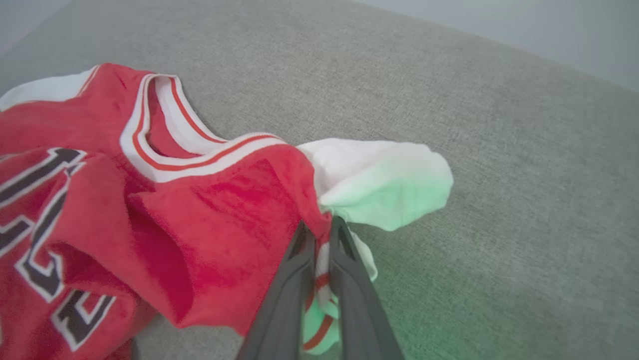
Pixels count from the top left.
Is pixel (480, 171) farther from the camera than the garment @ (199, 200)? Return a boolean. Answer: true
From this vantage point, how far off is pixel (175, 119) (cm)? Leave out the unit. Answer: 16
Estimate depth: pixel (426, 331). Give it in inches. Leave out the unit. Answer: 4
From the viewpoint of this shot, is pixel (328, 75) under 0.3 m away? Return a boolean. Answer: true
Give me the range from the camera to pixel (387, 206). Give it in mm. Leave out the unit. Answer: 95
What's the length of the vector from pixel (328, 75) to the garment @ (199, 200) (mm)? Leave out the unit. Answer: 129
